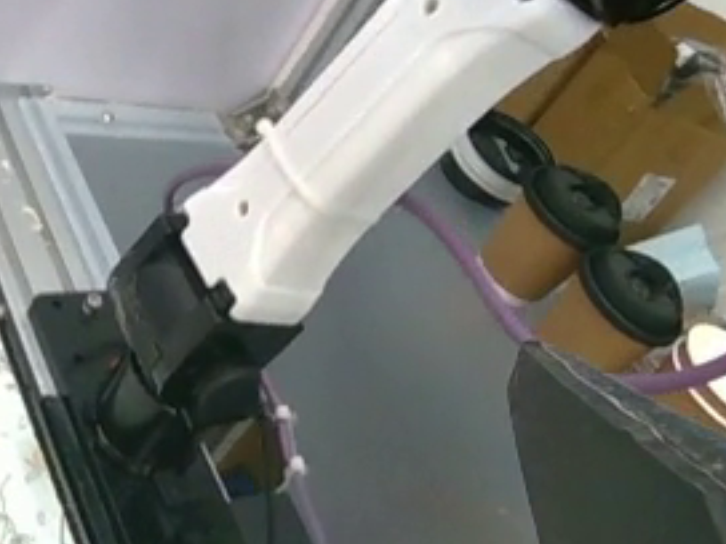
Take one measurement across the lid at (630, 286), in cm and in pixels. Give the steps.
Real span ≈ 8.3 cm
Opposite edges: (595, 251), (678, 334)
Apparent span = √((678 - 595)² + (334 - 251)²) = 117 px
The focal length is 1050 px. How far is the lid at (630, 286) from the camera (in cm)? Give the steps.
Distance from the camera = focal length × real span / apparent span = 1050 × 8.3 / 117 = 74.5 cm
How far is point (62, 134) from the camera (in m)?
0.756
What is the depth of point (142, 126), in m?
0.804
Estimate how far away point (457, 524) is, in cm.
66.2
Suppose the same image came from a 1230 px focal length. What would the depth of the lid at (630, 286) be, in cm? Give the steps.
Distance from the camera = focal length × real span / apparent span = 1230 × 8.3 / 117 = 87.3 cm
